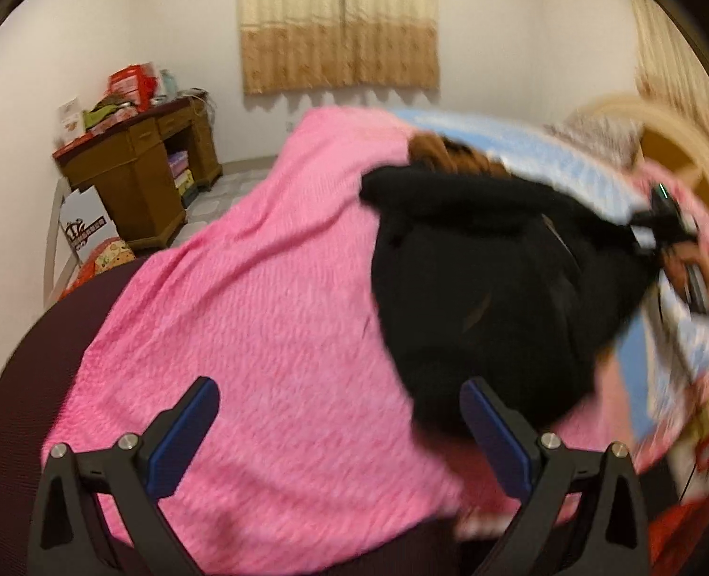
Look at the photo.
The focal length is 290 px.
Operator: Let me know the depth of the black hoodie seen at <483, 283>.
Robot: 25.9 centimetres or so.
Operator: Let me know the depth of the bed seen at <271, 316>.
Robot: 22.5 centimetres or so.
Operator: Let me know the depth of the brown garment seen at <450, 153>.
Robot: 52.3 centimetres or so.
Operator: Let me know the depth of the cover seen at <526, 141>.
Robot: 89.6 centimetres or so.
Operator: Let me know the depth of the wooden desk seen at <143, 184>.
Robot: 105.6 centimetres or so.
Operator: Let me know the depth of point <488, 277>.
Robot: 26.5 centimetres or so.
